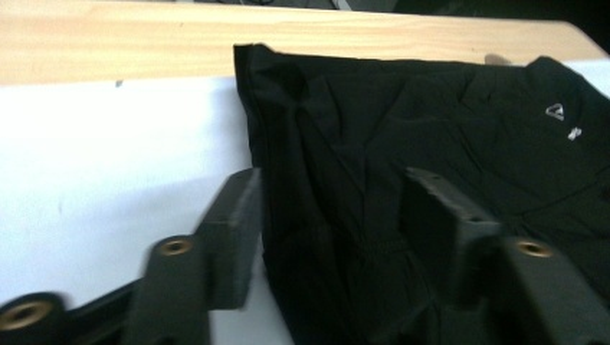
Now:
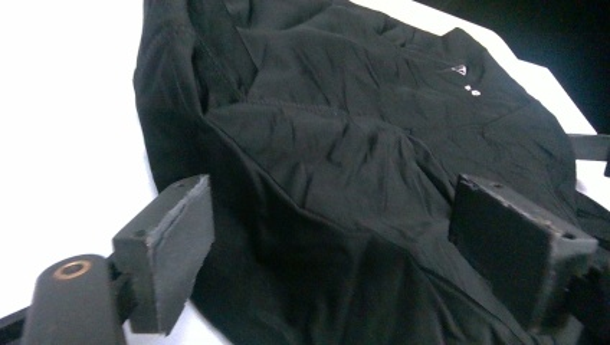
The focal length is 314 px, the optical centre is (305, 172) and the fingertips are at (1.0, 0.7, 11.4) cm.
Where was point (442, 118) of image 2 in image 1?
[552, 189]
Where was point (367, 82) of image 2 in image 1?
[469, 170]
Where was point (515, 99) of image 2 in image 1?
out of view
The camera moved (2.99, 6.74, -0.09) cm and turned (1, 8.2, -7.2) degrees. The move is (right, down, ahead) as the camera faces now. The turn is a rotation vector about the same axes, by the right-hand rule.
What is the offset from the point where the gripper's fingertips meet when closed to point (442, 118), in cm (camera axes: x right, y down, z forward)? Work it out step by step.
Match in image 1: (552, 189)
Lens distortion: small
With the camera's turn undone = (552, 189) rotated by (-1, -8.2, 7.2) degrees = (483, 218)
Shift in y = 218 - 118 = 100 px
Pixels from centre = 218 - 172 = 46 px
Depth = (focal length * move down - pixels from centre * move ahead) / shift = (314 * 6.74 - 46 * (-0.09)) / 100 = (2116.36 - (-4.14)) / 100 = 2120.5 / 100 = 21.2 cm
Right of the camera = (x - centre x) * depth / focal length = (442 - 305) * 21.2 / 314 = 9.2 cm
Down from the camera = (y - centre y) * depth / focal length = (118 - 172) * 21.2 / 314 = -3.6 cm
From the fingertips = (right, down, depth) - fingertips = (9.2, -3.6, 21.2) - (1.0, 0.7, 11.4) = (8.2, -4.3, 9.8) cm
Between the fingers? no
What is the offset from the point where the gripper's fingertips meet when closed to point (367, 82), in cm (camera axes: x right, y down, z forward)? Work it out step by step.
Match in image 1: (469, 170)
Lens distortion: small
With the camera's turn undone = (469, 170) rotated by (-1, -8.2, 7.2) degrees = (414, 192)
Shift in y = 192 - 82 = 110 px
Pixels from centre = 192 - 172 = 20 px
Depth = (focal length * move down - pixels from centre * move ahead) / shift = (314 * 6.74 - 20 * (-0.09)) / 110 = (2116.36 - (-1.8)) / 110 = 2118.16 / 110 = 19.3 cm
Right of the camera = (x - centre x) * depth / focal length = (367 - 305) * 19.3 / 314 = 3.8 cm
Down from the camera = (y - centre y) * depth / focal length = (82 - 172) * 19.3 / 314 = -5.5 cm
From the fingertips = (right, down, depth) - fingertips = (3.8, -5.5, 19.3) - (1.0, 0.7, 11.4) = (2.8, -6.2, 7.9) cm
Between the fingers? no
